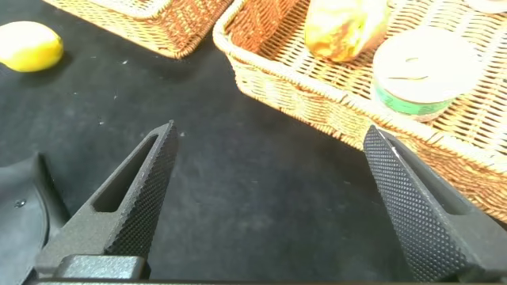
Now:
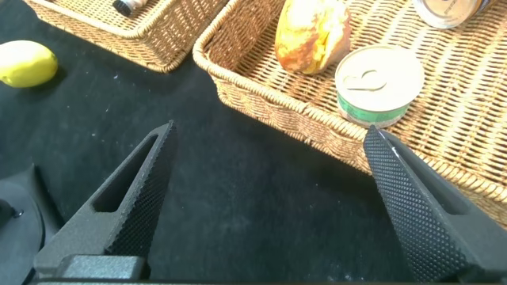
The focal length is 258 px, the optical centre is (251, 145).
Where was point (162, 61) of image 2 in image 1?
[175, 46]
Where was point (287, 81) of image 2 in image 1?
[312, 70]
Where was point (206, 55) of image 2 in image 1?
[227, 37]
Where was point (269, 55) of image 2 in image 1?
[293, 41]
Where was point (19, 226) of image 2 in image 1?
[22, 217]
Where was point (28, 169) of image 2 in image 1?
[31, 157]
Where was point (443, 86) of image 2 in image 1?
[491, 78]
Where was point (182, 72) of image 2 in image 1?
[196, 58]
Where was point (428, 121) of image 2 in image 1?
[476, 116]
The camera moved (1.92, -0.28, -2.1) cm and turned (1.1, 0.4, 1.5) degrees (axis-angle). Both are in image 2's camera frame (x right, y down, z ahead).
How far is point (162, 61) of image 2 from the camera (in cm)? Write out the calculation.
Match in image 1: (175, 46)
Lens distortion: small
Without the rotation = (175, 46) rotated by (-1.1, -0.4, -1.5) degrees = (171, 53)
Parallax in x = 171 − 162 = 9 px, too small to triangulate
Depth by eye ≈ 32.9 cm
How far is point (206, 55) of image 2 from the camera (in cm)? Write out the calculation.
Match in image 1: (227, 37)
Lens distortion: small
Without the rotation = (227, 37) rotated by (-1.1, -0.4, -1.5) degrees = (223, 43)
Parallax in x = 223 − 206 = 17 px
Pixels from centre = 223 − 251 = -28 px
Depth = (focal length × move right − pixels from centre × move ahead) / parallax = (258 × 1.92 − (-28) × (-2.1)) / 17 = (495.36 − 58.8) / 17 = 436.56 / 17 = 25.7 cm
